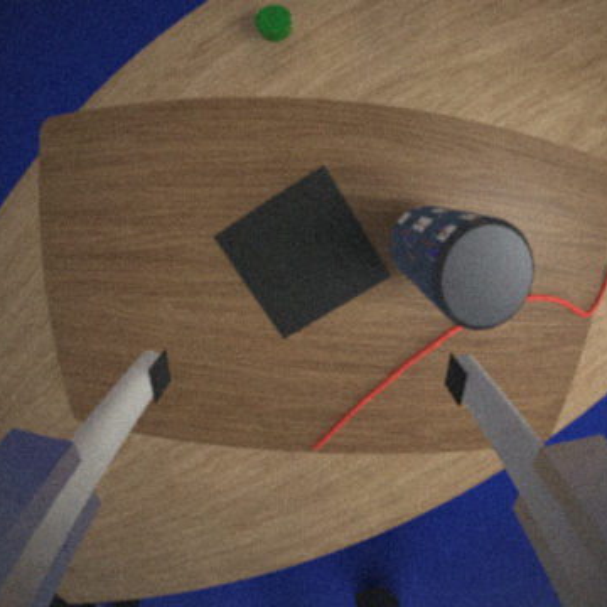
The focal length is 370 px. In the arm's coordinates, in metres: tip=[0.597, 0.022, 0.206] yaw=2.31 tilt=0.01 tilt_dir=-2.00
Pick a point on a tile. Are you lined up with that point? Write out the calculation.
Tile: pixel (302, 253)
Spot straight below the gripper: (310, 255)
Gap right in the image ~ -0.008 m
Gap up in the image ~ 0.002 m
Image right, in the arm's axes = (cos(yaw), sin(yaw)) = (cos(2.31), sin(2.31)) = (-0.674, 0.739)
Image up, in the arm's axes = (-sin(yaw), cos(yaw)) = (-0.739, -0.674)
Move = gap right * image right + gap up * image up = -0.008 * (-0.674, 0.739) + 0.002 * (-0.739, -0.674) = (0.004, -0.007) m
New position = tip + move = (0.597, 0.022) + (0.004, -0.007) = (0.601, 0.015) m
Distance to move = sqrt(0.004**2 + (-0.007)**2) = 0.008 m
Lined up (within 0.02 m)? 0.008 < 0.02, so yes
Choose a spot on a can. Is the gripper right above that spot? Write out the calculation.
Can: pixel (464, 263)
Spot straight below the gripper: (310, 255)
Gap right in the image ~ 0.081 m
Gap up in the image ~ 0.021 m (measured in the arm's xy plane; from this camera angle, the point appears below the landing spot)
Image right, in the arm's axes = (cos(yaw), sin(yaw)) = (cos(2.31), sin(2.31)) = (-0.674, 0.739)
Image up, in the arm's axes = (-sin(yaw), cos(yaw)) = (-0.739, -0.674)
Move = gap right * image right + gap up * image up = 0.081 * (-0.674, 0.739) + 0.021 * (-0.739, -0.674) = (-0.070, 0.046) m
New position = tip + move = (0.597, 0.022) + (-0.070, 0.046) = (0.527, 0.068) m
Distance to move = sqrt((-0.070)**2 + 0.046**2) = 0.084 m
Lined up (within 0.02 m)? 0.084 >= 0.02, so no
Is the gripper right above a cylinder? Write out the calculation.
Cylinder: pixel (273, 22)
Spot straight below the gripper: (310, 255)
Gap right in the image ~ -0.033 m
Gap up in the image ~ 0.194 m
Image right, in the arm's axes = (cos(yaw), sin(yaw)) = (cos(2.31), sin(2.31)) = (-0.674, 0.739)
Image up, in the arm's axes = (-sin(yaw), cos(yaw)) = (-0.739, -0.674)
Move = gap right * image right + gap up * image up = -0.033 * (-0.674, 0.739) + 0.194 * (-0.739, -0.674) = (-0.121, -0.155) m
New position = tip + move = (0.597, 0.022) + (-0.121, -0.155) = (0.476, -0.133) m
Distance to move = sqrt((-0.121)**2 + (-0.155)**2) = 0.197 m
Lined up (within 0.02 m)? 0.197 >= 0.02, so no
